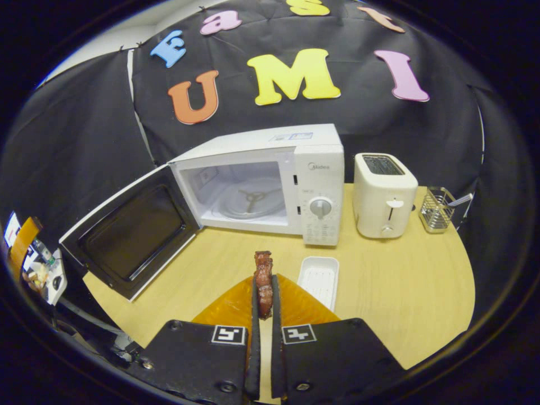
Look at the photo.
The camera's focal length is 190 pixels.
How much farther than the spot at pixel x=369, y=233 is the spot at pixel x=244, y=120 from the camera (cm)? A rough figure will do. Reply in plain English. Answer: Around 32 centimeters deeper.
Where along the depth axis is the spot at pixel x=242, y=104, counting from the camera (cm)? A rough figure will do. Reply in plain English. Answer: Close to 66 centimeters.
How far away does the spot at pixel x=115, y=233 sit from the point where this was shot (cm)? A rough figure will do. Reply in plain English. Answer: Approximately 29 centimeters.
How far is the spot at pixel x=235, y=124 from me, looking through this camera (cm)? A rough figure will do. Reply in plain English. Answer: It's roughly 72 centimeters from the lens.
